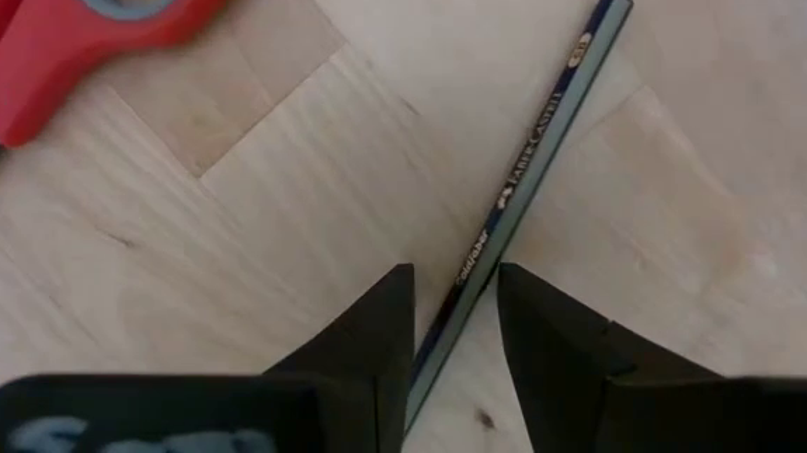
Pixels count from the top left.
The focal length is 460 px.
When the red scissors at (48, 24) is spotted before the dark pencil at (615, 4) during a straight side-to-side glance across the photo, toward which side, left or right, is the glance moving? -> right
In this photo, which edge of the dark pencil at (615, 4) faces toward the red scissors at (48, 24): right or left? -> left
